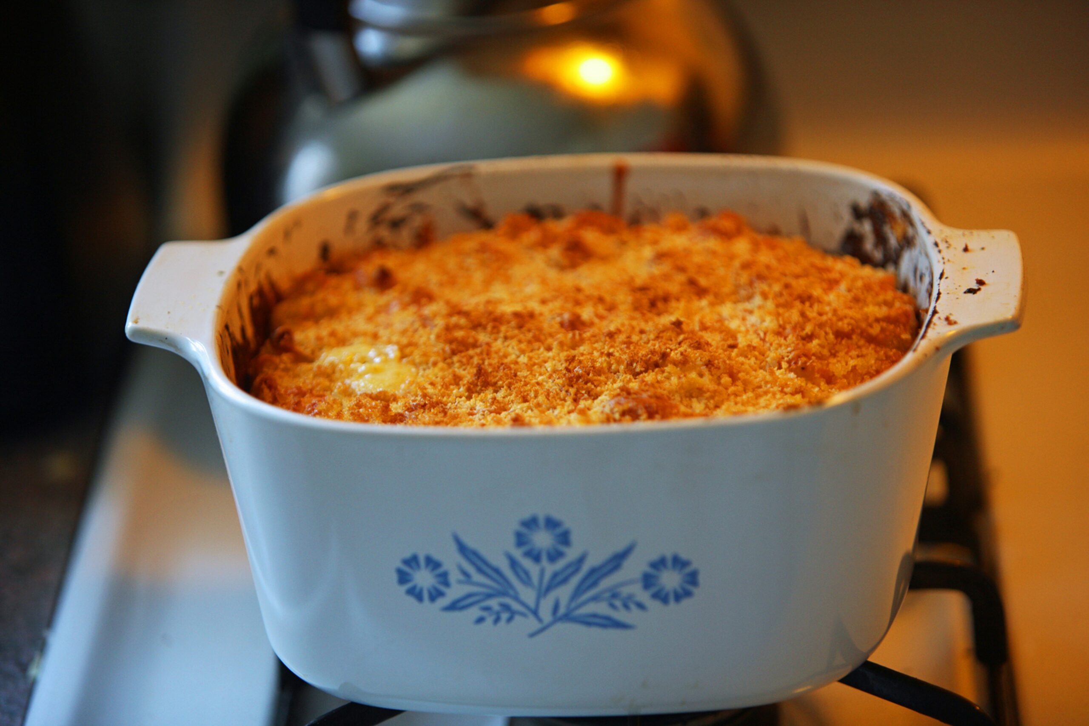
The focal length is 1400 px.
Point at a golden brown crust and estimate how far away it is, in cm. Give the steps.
Location: (584, 325)
Edge pixels: (268, 342), (910, 309)
Size in the image = √((910 − 268)² + (342 − 309)²) = 643 px
Real size ≈ 19.4 cm
Depth = focal length × real size / size in the image = 1400 × 19.4 / 643 = 42.2 cm
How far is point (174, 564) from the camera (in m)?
0.50
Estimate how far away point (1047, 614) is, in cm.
45.7
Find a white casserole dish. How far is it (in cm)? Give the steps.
Location: (584, 501)
Edge pixels: (231, 481), (930, 448)
Size in the image = √((930 − 231)² + (481 − 448)²) = 700 px
Real size ≈ 17.9 cm
Depth = focal length × real size / size in the image = 1400 × 17.9 / 700 = 35.8 cm
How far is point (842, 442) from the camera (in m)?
0.34
